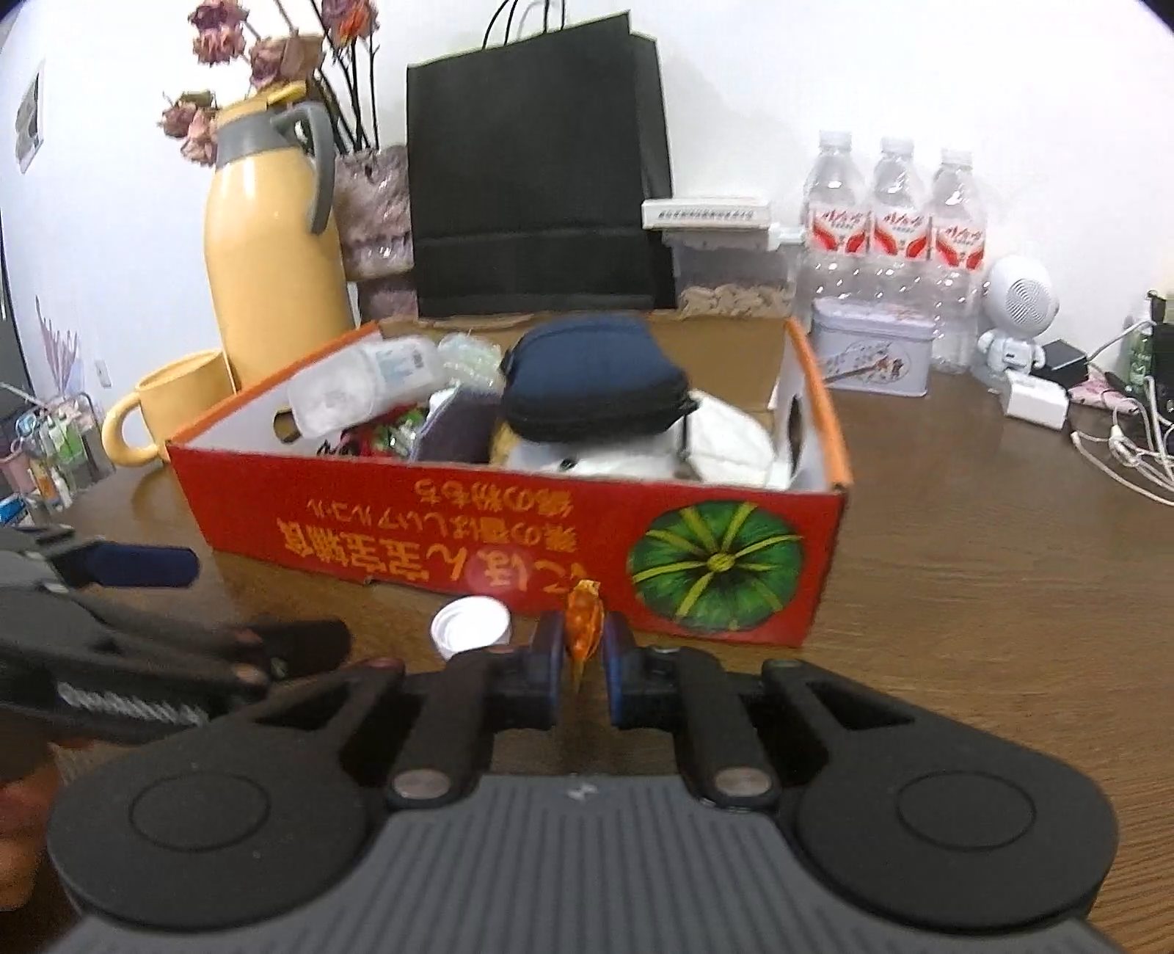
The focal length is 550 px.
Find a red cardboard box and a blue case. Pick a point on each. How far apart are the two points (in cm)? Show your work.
Red cardboard box: pixel (687, 558), depth ≈ 17.8 cm
Blue case: pixel (593, 376), depth ≈ 19.4 cm
Offset across the image ≈ 7.0 cm
Depth offset = 19.4 − 17.8 = 1.6 cm
Distance = √(offset across the image² + depth offset²) = √(7.0² + 1.6²) = 7.2 cm
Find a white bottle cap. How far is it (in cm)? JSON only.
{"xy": [829, 137], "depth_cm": 39.1}
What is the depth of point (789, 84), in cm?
40.1
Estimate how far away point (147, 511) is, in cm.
32.3
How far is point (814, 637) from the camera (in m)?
0.195
